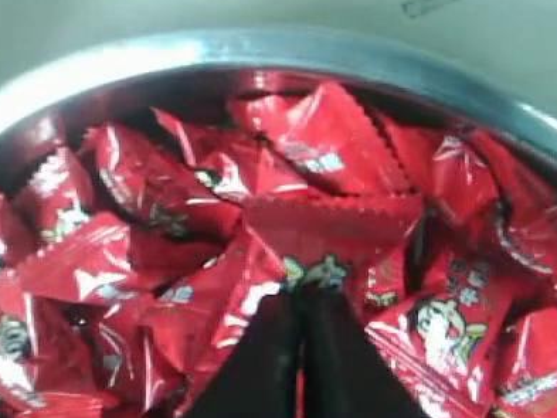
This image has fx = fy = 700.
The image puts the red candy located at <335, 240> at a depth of 14.4 centimeters.
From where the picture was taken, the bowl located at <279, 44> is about 12.8 centimeters away.
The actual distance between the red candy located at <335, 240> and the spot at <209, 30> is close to 4.9 centimeters.
